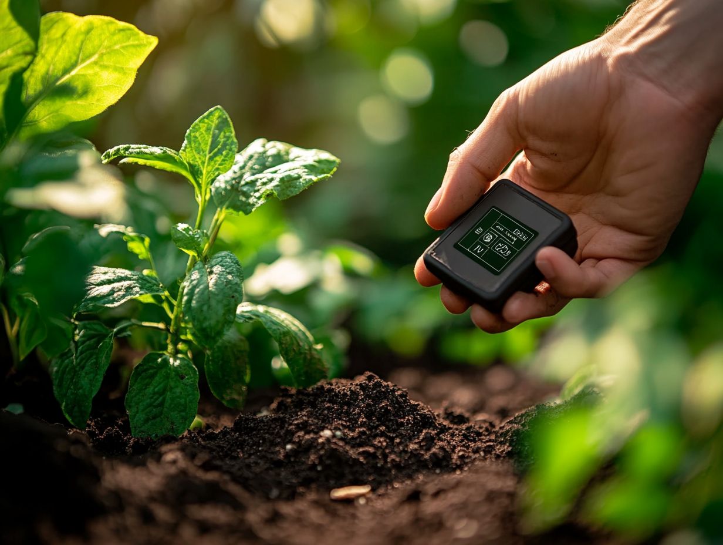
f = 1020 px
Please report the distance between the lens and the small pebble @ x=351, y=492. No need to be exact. about 43 centimeters
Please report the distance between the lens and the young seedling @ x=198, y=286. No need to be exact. about 44 centimeters
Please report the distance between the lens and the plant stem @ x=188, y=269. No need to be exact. about 49 centimeters
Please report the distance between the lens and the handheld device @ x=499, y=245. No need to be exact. about 53 centimeters
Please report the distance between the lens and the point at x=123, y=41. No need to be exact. about 49 centimeters
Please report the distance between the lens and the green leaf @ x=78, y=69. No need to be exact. about 49 centimeters
